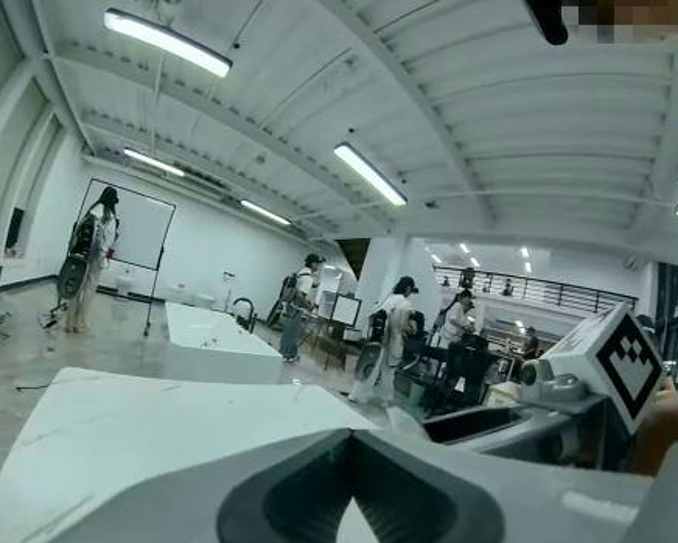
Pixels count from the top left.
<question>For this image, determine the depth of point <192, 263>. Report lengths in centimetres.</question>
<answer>about 457.5 centimetres</answer>
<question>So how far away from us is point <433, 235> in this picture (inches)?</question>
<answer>about 151.5 inches</answer>
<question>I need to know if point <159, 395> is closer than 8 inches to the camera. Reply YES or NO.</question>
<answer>NO</answer>
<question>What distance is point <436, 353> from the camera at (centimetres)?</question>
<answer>about 287.4 centimetres</answer>
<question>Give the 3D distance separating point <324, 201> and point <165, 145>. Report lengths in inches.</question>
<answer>about 122.0 inches</answer>
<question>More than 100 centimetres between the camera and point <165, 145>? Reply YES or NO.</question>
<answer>YES</answer>
